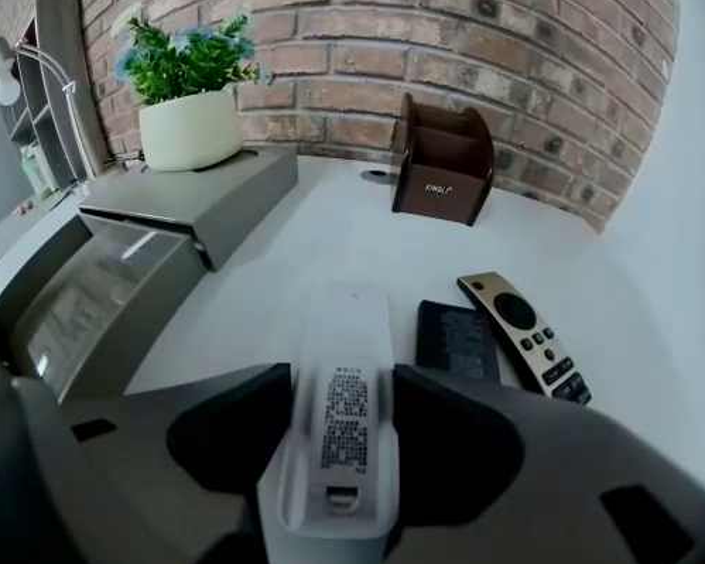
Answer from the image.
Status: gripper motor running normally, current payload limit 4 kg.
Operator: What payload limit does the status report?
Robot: 4 kg
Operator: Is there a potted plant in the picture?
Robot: Yes, there is.
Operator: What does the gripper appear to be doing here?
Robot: It seems to be handling the white slab-shaped object between its jaws, perhaps to tidy the table.
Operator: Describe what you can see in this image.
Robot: A gripper is at a white tabletop by a brick wall, with a white slab-shaped object between its jaws, a gold and black remote, a dark flat object, a brown organizer and a flowering plant on a grey drawer unit.
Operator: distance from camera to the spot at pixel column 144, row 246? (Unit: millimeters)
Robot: roughly 117 mm
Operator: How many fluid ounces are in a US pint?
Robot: There are 16 US fluid ounces in a US pint.
